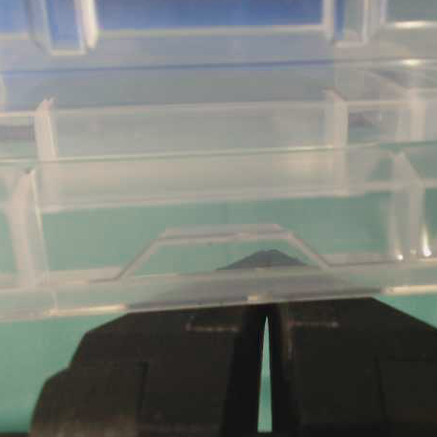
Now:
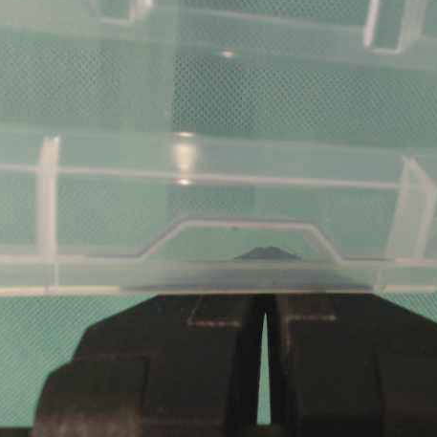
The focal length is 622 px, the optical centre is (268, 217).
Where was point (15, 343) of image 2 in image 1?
out of view
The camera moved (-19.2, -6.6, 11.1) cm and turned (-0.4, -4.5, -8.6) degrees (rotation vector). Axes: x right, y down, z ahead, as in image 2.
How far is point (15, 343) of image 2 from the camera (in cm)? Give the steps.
Same point in image 1: out of view, so can't triangulate
Depth ≈ 20.6 cm
